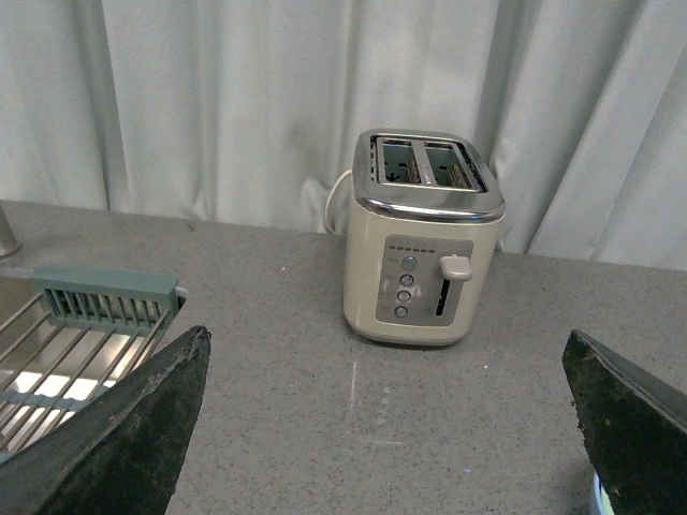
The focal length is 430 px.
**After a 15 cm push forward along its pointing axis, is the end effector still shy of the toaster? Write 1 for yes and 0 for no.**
1

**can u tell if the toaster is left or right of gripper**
Right, as far as I can tell.

